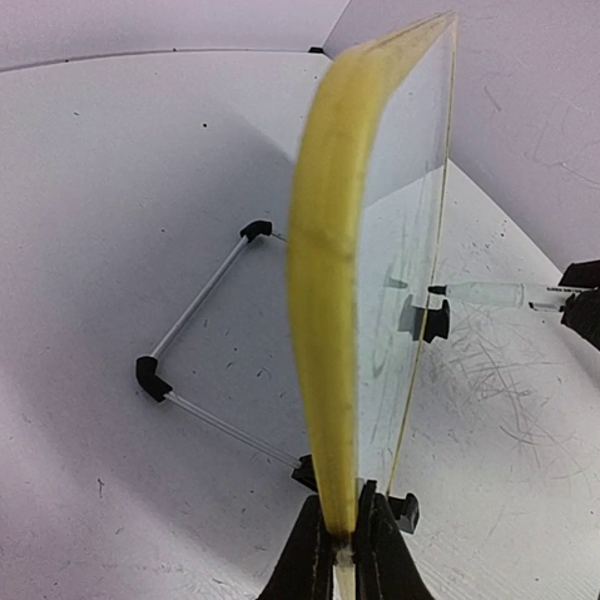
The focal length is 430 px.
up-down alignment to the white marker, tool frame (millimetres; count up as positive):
20
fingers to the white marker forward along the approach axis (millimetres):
72
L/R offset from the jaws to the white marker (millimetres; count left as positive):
-72
